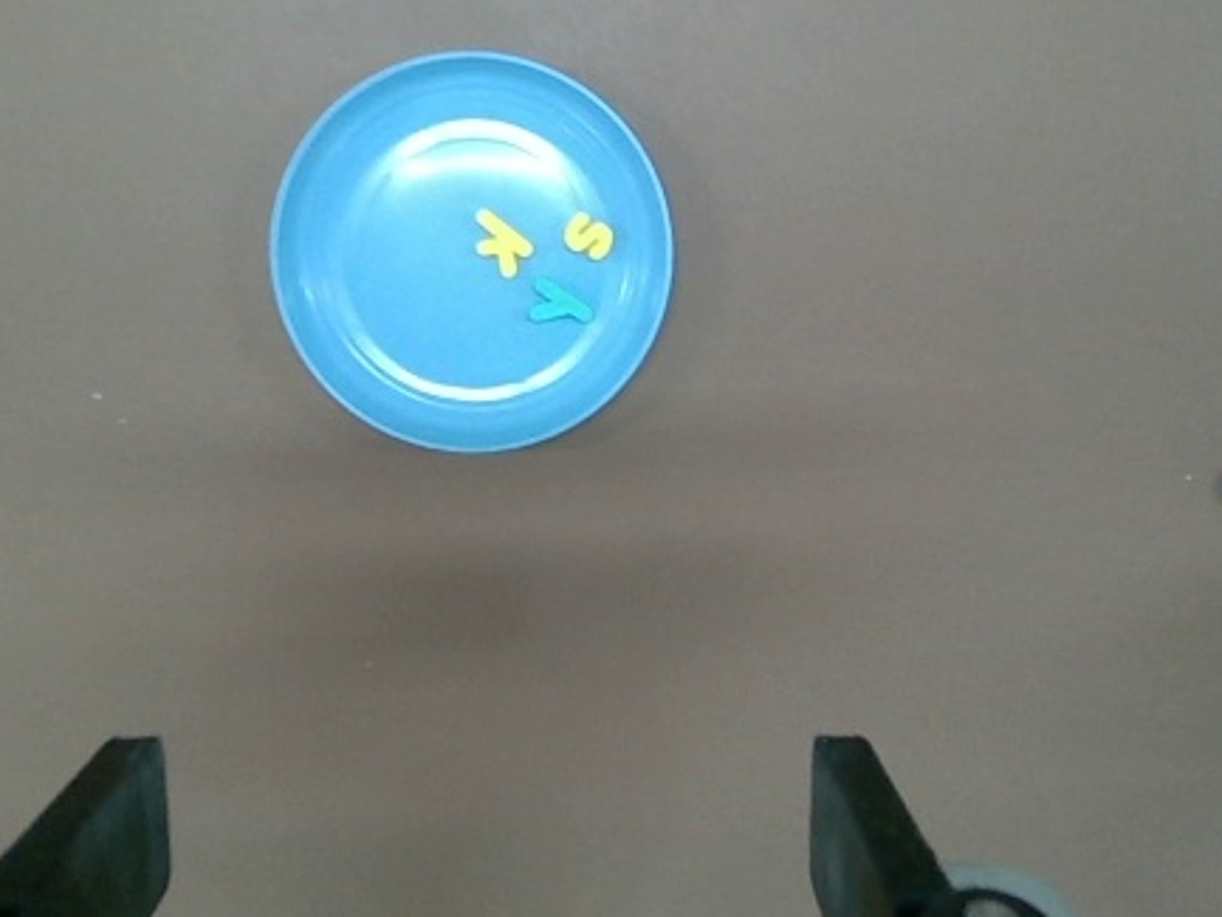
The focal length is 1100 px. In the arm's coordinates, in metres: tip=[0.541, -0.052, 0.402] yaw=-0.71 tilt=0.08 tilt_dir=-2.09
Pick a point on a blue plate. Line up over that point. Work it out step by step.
Blue plate: at (385, 283)
Spot straight below the gripper: (529, 336)
Offset right in the picture ≈ -0.072 m
Offset up in the picture ≈ 0.030 m
Picture right, in the arm's axes = (cos(yaw), sin(yaw)) = (cos(-0.71), sin(-0.71)) = (0.758, -0.652)
Picture up, in the arm's axes = (-sin(yaw), cos(yaw)) = (0.652, 0.758)
Move = offset right × picture right + offset up × picture up = -0.072 × (0.758, -0.652) + 0.030 × (0.652, 0.758) = (-0.035, 0.070) m
Target = tip + move = (0.541, -0.052) + (-0.035, 0.070) = (0.506, 0.018) m
Length of the move = √((-0.035)² + 0.070²) = 0.078 m
Lined up before moving (within 0.02 m)? 0.078 ≥ 0.02, so no
